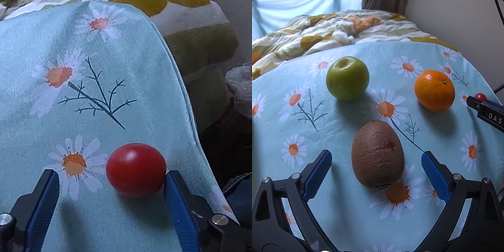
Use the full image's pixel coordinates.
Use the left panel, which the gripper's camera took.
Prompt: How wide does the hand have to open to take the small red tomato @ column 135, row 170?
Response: 33 millimetres.

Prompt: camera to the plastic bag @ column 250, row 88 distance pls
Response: 518 millimetres.

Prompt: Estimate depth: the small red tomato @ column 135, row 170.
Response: 111 millimetres.

